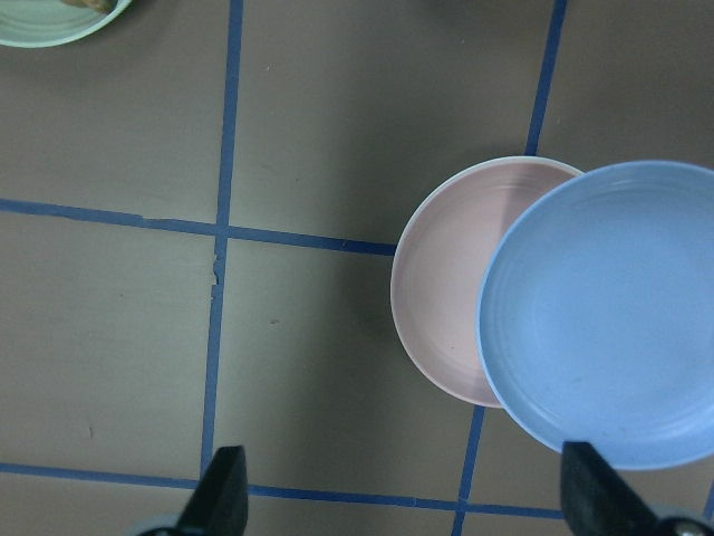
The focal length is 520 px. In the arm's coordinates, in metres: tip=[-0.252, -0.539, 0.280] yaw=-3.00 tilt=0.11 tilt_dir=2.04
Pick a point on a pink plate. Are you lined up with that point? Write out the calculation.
Pink plate: at (450, 239)
Going straight down, the gripper lands at: (362, 267)
Offset right in the picture ~ 0.072 m
Offset up in the picture ~ 0.024 m
Picture right, in the arm's axes = (cos(yaw), sin(yaw)) = (cos(-3.00), sin(-3.00)) = (-0.990, -0.141)
Picture up, in the arm's axes = (-sin(yaw), cos(yaw)) = (0.141, -0.990)
Move = offset right * picture right + offset up * picture up = 0.072 * (-0.990, -0.141) + 0.024 * (0.141, -0.990) = (-0.068, -0.034) m
Target = tip + move = (-0.252, -0.539) + (-0.068, -0.034) = (-0.320, -0.573) m
Length of the move = sqrt((-0.068)**2 + (-0.034)**2) = 0.076 m
Lined up (within 0.02 m)? 0.076 >= 0.02, so no
